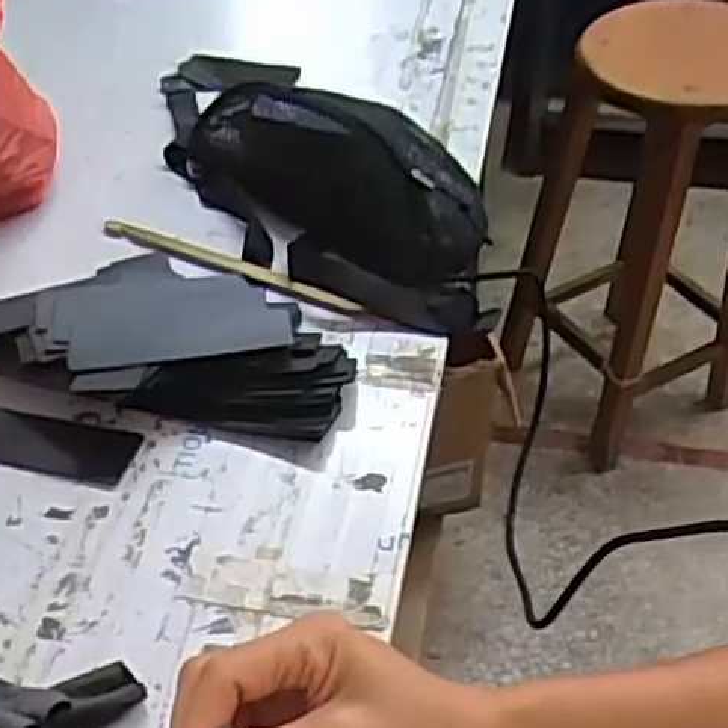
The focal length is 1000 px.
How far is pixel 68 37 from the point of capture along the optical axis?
1.267 m

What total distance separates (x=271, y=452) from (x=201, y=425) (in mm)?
55

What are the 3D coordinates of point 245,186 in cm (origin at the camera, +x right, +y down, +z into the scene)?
(-10.1, -15.0, 85.5)

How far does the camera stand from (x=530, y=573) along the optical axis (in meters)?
1.589

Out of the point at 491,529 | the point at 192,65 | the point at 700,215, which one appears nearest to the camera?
the point at 192,65

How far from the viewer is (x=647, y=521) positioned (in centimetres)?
162.4

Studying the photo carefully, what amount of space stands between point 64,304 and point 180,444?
0.148 metres

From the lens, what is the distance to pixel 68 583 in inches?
23.38

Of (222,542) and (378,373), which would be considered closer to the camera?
(222,542)

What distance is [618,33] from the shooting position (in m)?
1.399

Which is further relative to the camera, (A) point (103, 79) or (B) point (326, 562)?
(A) point (103, 79)

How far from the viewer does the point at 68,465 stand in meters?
0.659

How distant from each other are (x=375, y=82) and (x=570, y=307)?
998 millimetres

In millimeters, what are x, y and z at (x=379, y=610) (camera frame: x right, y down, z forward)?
(9, 145, 578)

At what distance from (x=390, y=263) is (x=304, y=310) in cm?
7.6

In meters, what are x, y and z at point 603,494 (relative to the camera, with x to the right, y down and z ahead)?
(0.392, 0.215, 1.655)

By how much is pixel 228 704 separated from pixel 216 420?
34.3cm

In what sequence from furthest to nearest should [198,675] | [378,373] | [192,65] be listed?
[192,65] → [378,373] → [198,675]

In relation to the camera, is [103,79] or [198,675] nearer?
[198,675]

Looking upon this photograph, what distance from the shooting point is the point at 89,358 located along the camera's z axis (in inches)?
26.33

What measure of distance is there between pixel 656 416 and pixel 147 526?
132.3 centimetres

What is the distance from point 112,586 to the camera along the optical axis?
1.946 ft

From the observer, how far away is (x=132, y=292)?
0.756 metres
